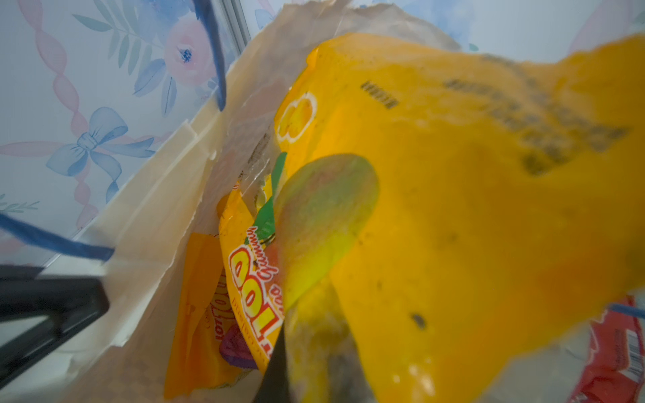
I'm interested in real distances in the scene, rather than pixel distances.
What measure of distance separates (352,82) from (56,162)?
0.562 metres

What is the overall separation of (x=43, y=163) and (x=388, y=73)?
57.1 centimetres

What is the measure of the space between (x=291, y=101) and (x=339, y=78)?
0.107ft

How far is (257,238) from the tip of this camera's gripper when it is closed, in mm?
50

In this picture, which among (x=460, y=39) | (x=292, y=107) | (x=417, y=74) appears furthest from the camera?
(x=460, y=39)

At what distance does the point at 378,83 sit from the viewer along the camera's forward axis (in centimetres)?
6.8

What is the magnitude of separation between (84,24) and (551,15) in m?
0.621

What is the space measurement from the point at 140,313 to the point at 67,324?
0.127 ft

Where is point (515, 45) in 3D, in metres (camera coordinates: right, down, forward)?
(0.250, -0.175, 0.271)

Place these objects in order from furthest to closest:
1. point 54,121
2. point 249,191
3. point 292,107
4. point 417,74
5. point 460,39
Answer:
1. point 54,121
2. point 460,39
3. point 249,191
4. point 292,107
5. point 417,74

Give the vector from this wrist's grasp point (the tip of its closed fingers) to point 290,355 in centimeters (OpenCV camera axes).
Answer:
(-0.5, -1.4, -3.8)

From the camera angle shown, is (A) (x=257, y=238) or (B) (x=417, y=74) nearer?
(B) (x=417, y=74)

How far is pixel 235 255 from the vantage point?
0.129m

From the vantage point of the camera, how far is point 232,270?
128mm

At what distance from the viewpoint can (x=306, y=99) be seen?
9.3cm

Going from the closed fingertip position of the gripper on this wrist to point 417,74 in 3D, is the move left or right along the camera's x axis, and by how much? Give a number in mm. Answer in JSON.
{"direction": "right", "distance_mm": 31}

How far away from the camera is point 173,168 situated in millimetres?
102

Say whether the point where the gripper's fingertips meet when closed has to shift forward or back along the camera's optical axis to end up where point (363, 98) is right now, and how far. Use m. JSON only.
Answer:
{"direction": "back", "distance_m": 0.027}

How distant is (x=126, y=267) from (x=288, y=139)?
9.0cm

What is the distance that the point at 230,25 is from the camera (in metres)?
0.529

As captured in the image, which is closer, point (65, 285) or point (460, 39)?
point (65, 285)

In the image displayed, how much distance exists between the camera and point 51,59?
1.117 ft

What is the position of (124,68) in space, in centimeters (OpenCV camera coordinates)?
(-34.0, -23.0, 41.8)

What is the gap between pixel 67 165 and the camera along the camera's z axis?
412mm

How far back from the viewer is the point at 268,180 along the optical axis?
12.3 centimetres

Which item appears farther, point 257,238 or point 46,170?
point 46,170

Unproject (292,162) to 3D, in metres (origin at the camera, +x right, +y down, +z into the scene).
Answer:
(-0.006, -0.014, 0.088)
